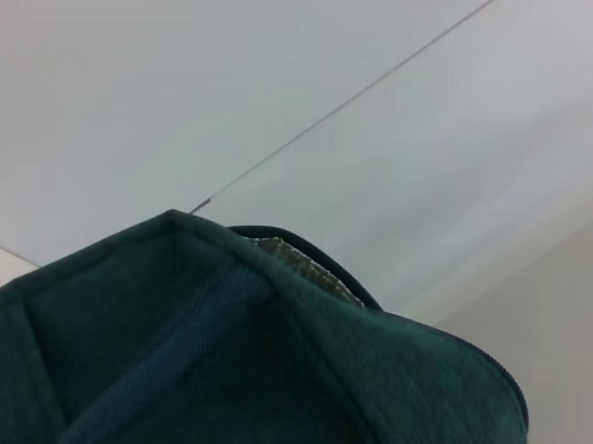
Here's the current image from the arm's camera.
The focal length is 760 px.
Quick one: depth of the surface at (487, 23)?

69.1 centimetres

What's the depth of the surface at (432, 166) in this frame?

88.2 centimetres

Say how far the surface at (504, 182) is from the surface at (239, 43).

63.8 centimetres

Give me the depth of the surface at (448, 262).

125.2 centimetres

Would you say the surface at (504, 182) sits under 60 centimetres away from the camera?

no

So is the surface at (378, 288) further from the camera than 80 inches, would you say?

no

